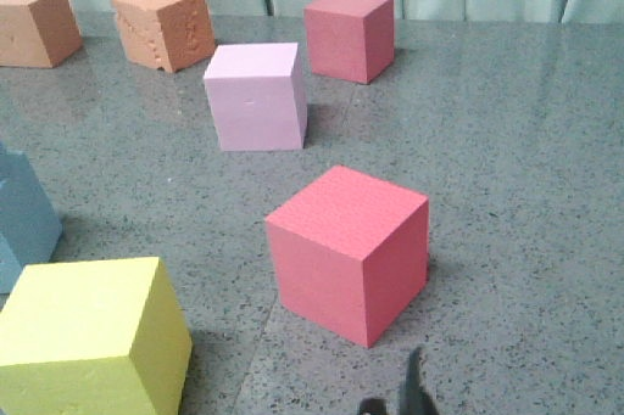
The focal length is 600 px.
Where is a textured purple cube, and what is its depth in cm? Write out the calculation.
Pixel: (256, 91)
Edges: (253, 43), (256, 149)
Size in the image = sqrt((256 - 253)^2 + (149 - 43)^2) = 106 px
Real size: about 8.0 cm
Distance from the camera = focal length * real size / size in the image = 600 * 8.0 / 106 = 45.3 cm
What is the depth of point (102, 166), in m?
0.45
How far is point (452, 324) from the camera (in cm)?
32.4
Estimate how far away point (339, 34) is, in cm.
52.9
